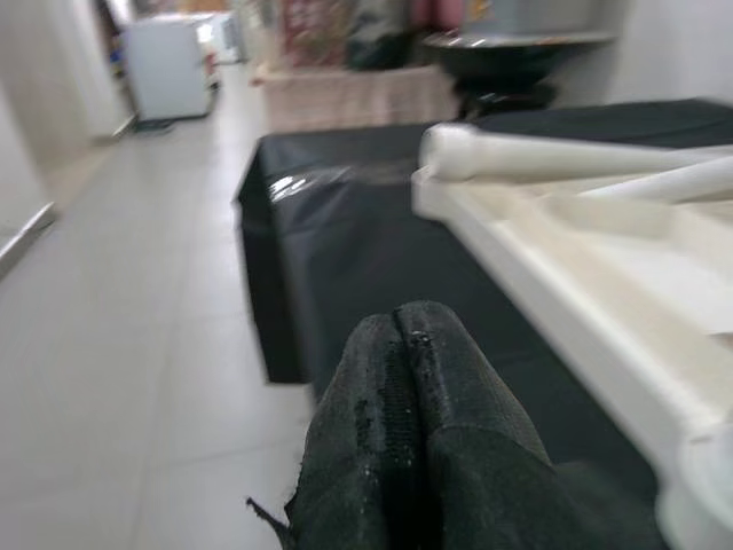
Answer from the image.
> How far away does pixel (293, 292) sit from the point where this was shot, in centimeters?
Around 37.9 centimeters.
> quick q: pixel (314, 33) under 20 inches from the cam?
Nope.
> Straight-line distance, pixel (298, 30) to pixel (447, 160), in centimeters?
Around 102.6 centimeters.
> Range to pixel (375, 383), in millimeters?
Around 70 millimeters.
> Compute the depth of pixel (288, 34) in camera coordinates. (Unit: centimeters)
Around 125.0 centimeters.
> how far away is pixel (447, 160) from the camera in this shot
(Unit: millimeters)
Around 420 millimeters.
